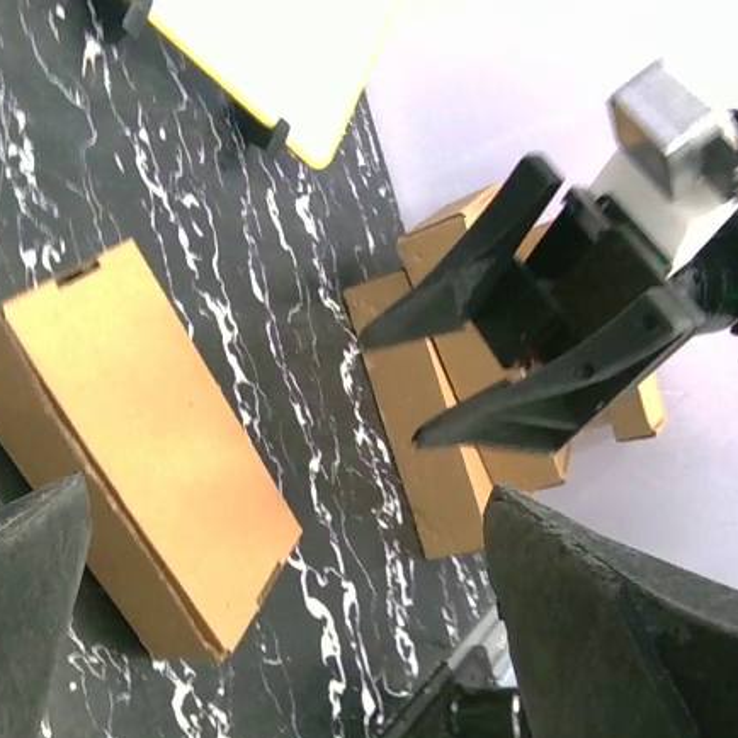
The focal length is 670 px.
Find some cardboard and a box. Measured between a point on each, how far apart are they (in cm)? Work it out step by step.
Cardboard: at (448, 485), depth: about 59.3 cm
Box: at (85, 374), depth: about 27.6 cm
Difference across the image: about 23.9 cm
Depth difference = 59.3 - 27.6 = 31.7 cm
Total distance = sqrt(difference across the image^2 + depth difference^2) = sqrt(23.9^2 + 31.7^2) = 39.7 cm
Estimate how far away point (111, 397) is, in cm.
28.5
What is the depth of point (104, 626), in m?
0.315
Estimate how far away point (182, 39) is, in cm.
44.6
